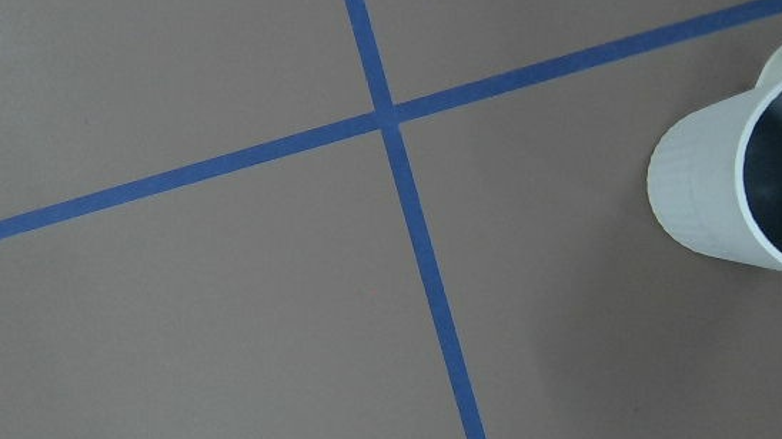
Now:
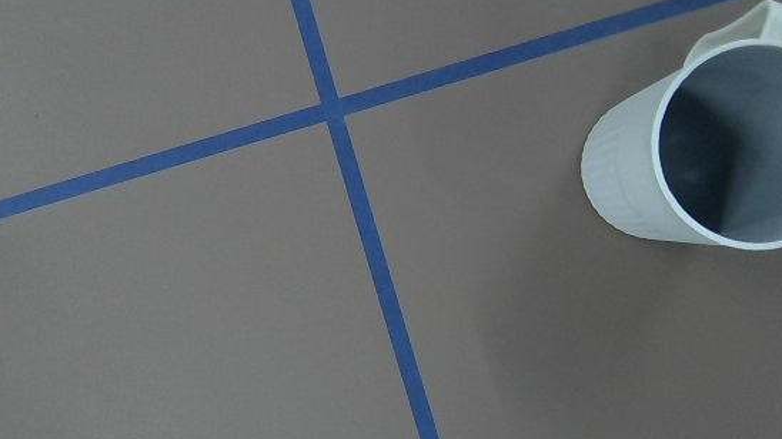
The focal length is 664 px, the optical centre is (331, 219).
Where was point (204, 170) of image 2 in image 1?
[254, 178]
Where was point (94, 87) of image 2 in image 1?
[144, 92]
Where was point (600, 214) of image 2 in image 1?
[665, 230]
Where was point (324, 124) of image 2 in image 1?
[378, 132]
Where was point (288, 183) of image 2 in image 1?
[340, 192]
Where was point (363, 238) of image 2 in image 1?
[416, 250]
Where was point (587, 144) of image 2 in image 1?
[654, 156]
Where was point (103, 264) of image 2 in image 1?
[152, 271]
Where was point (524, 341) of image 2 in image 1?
[582, 359]
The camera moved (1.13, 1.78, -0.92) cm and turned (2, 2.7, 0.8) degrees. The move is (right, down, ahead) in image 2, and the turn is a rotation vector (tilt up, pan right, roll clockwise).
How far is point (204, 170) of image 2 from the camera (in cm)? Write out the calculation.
Same point in image 1: (254, 178)
Lens distortion: small
Corrected for the turn = (254, 178) rotated by (-2, -2.7, -0.8) degrees = (222, 202)
Disparity in y = 202 - 170 = 32 px
Pixels from centre = 202 - 219 = -17 px
Depth = (focal length * move down - pixels from centre * move ahead) / disparity = (664 * 1.78 - (-17) * (-0.92)) / 32 = (1181.92 - 15.64) / 32 = 1166.28 / 32 = 36.4 cm
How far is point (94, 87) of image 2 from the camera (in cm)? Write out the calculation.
Same point in image 1: (144, 92)
Lens distortion: small
Corrected for the turn = (144, 92) rotated by (-2, -2.7, -0.8) degrees = (109, 117)
Disparity in y = 117 - 87 = 30 px
Pixels from centre = 117 - 219 = -102 px
Depth = (focal length * move down - pixels from centre * move ahead) / disparity = (664 * 1.78 - (-102) * (-0.92)) / 30 = (1181.92 - 93.84) / 30 = 1088.08 / 30 = 36.3 cm
